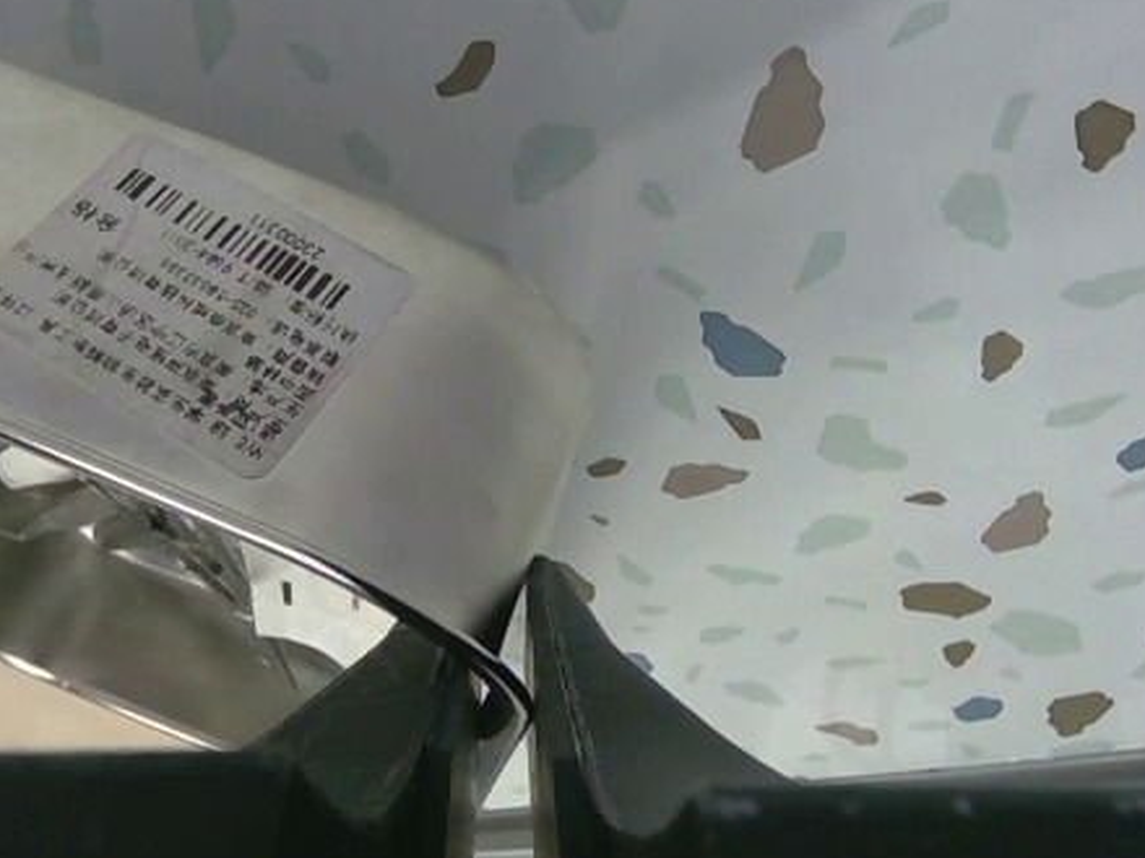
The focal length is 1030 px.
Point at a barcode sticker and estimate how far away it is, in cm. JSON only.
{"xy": [193, 297], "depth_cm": 12.6}
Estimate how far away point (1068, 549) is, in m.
0.235
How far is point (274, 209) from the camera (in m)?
0.136
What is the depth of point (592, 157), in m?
0.183
